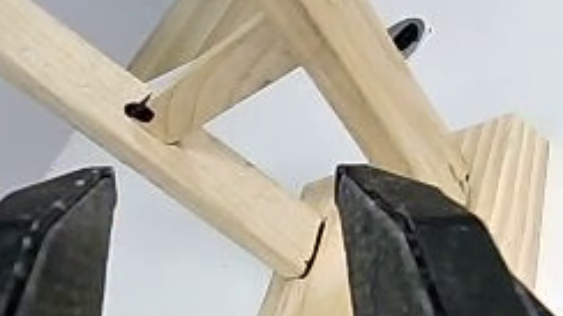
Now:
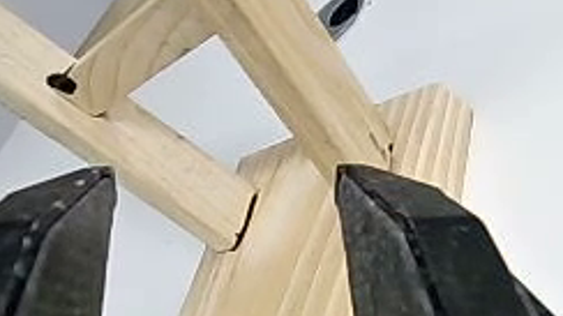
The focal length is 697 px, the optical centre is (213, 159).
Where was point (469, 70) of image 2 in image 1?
[543, 100]
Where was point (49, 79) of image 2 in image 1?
[127, 108]
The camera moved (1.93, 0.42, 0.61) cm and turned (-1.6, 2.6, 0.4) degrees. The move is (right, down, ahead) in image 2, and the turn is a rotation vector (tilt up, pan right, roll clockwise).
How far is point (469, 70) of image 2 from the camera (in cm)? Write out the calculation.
Match in image 1: (543, 100)
Lens distortion: small
With the camera's turn undone = (543, 100) rotated by (1.6, -2.6, -0.4) degrees = (505, 80)
Parallax in x = 505 − 469 = 36 px
Pixels from centre = 505 − 213 = 292 px
Depth = (focal length × move right − pixels from centre × move ahead) ÷ parallax = (697 × 1.93 − 292 × 0.61) ÷ 36 = (1345.21 − 178.12) ÷ 36 = 1167.09 ÷ 36 = 32.4 cm
